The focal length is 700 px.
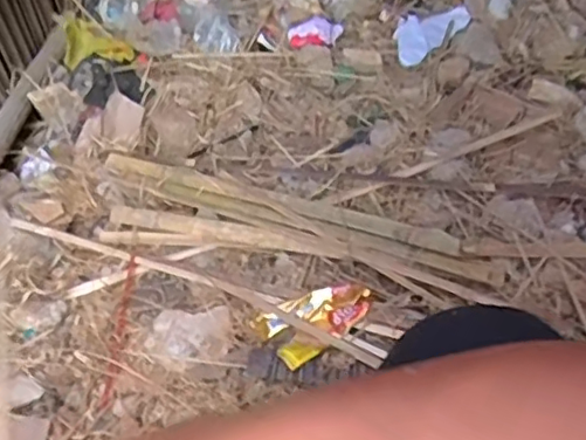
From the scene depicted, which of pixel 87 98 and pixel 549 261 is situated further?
pixel 87 98

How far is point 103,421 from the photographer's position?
854mm

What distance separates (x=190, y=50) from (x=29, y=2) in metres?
0.332

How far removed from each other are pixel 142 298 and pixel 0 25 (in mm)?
617

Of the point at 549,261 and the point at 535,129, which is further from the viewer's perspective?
the point at 535,129

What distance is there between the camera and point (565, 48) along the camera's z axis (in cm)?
125.1

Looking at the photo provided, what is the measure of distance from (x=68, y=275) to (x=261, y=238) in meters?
0.277

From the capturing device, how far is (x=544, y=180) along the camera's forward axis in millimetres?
1057

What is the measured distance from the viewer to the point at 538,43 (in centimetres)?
126.0

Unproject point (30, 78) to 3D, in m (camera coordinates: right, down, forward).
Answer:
(-0.457, -0.246, 1.216)

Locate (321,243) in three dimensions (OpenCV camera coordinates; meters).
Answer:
(0.040, 0.034, 0.986)

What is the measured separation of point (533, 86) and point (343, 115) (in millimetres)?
327

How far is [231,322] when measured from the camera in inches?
35.67

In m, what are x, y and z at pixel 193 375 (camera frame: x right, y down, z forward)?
(-0.127, 0.198, 0.890)

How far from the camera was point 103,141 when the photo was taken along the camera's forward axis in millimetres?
1138

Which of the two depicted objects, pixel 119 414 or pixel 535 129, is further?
pixel 535 129

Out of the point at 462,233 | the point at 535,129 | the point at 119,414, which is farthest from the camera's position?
the point at 535,129

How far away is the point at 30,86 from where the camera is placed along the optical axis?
1218 mm

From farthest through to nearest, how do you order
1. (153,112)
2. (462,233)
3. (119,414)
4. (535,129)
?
(153,112)
(535,129)
(462,233)
(119,414)

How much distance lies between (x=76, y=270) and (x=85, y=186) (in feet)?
0.525

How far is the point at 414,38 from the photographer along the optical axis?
1.296 m

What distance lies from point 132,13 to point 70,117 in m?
0.296

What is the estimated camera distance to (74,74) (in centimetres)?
130.2
